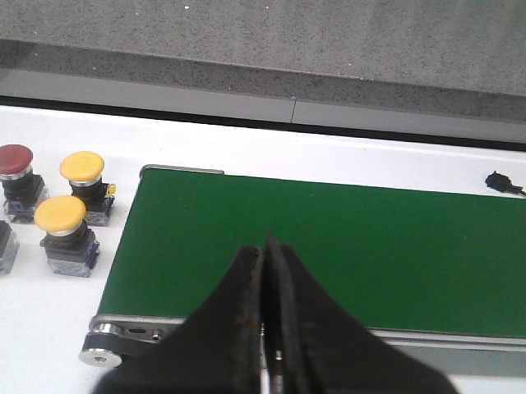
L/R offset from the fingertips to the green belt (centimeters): 5.9 right
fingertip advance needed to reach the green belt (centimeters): 20.7
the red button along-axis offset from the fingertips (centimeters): 25.7
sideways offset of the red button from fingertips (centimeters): 21.9 left
